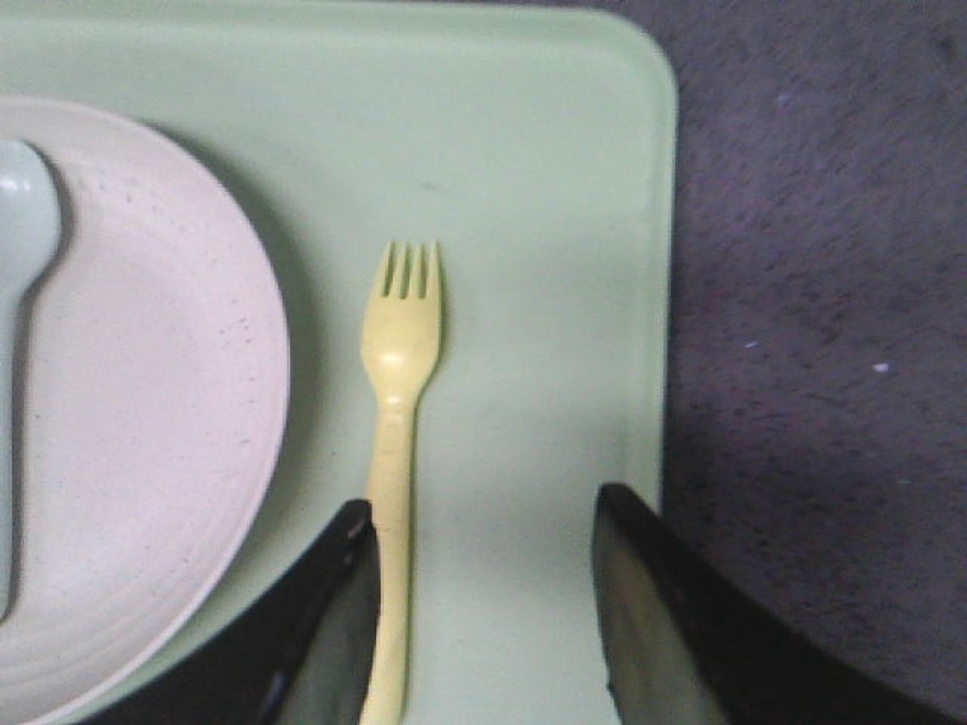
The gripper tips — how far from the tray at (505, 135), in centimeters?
18.6 cm.

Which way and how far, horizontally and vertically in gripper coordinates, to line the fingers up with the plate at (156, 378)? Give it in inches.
Left 4.4 in, down 1.1 in.

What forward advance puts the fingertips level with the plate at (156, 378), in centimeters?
13.0 cm.

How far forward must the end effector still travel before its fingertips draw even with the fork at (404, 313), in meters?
0.139 m.

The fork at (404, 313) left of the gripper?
Yes.

